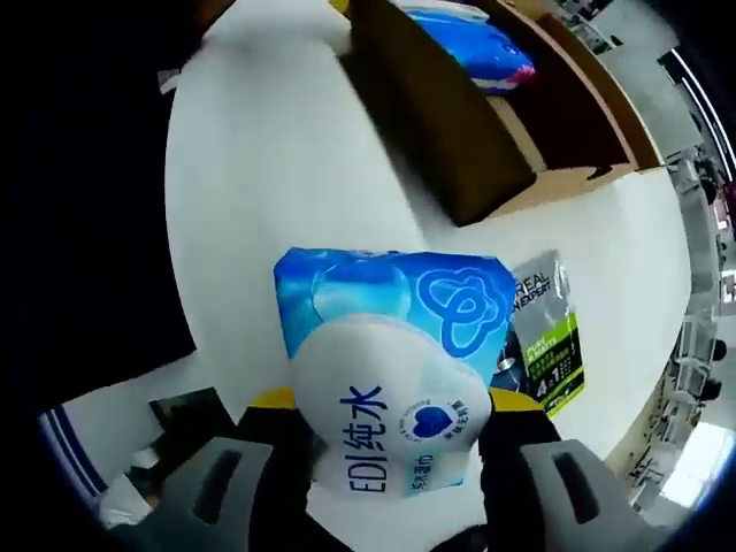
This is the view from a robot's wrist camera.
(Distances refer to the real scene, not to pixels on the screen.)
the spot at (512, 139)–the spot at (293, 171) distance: 0.151 m
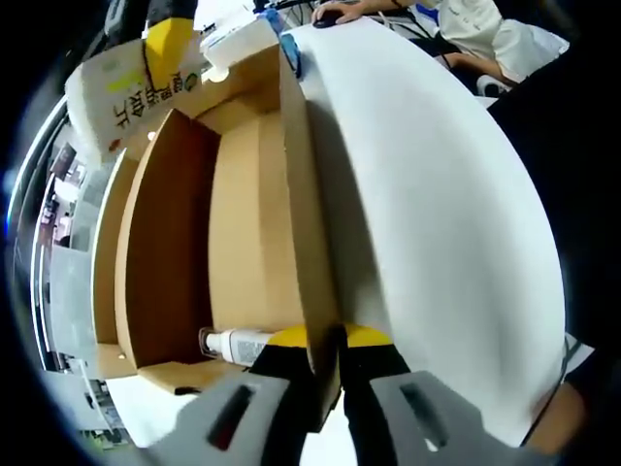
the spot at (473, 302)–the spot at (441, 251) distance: 0.051 m
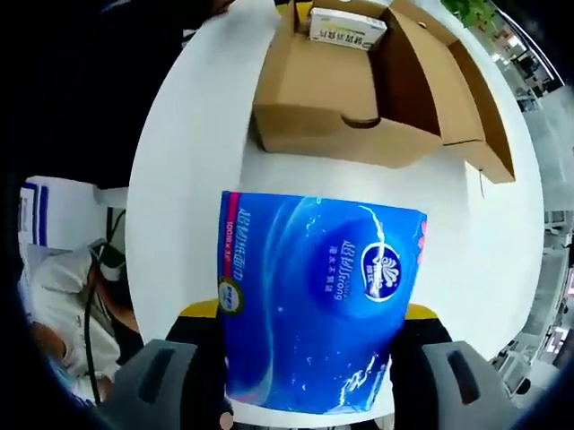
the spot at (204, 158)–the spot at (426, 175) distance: 0.282 m
